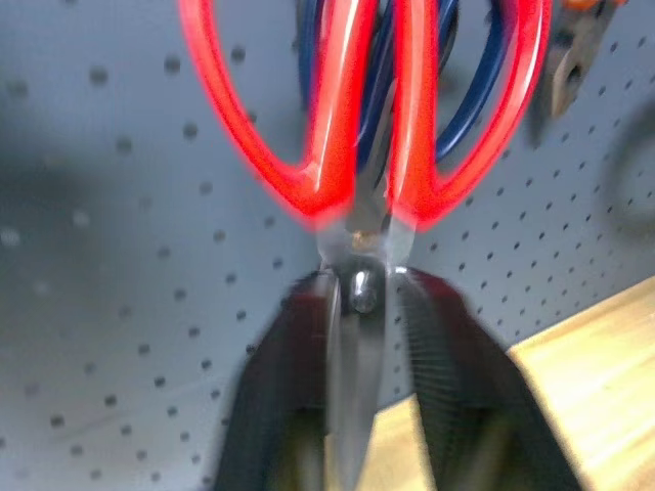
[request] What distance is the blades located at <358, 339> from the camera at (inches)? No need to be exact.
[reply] About 4 inches from the camera.
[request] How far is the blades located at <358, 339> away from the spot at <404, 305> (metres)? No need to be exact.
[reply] Straight line: 0.02 metres.
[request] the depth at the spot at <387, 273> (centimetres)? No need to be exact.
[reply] The spot at <387, 273> sits about 10 centimetres away.
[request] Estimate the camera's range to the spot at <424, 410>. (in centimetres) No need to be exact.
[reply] The depth is 8 centimetres.
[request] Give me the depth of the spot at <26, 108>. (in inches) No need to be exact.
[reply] Around 6 inches.
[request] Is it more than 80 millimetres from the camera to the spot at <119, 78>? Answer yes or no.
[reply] yes
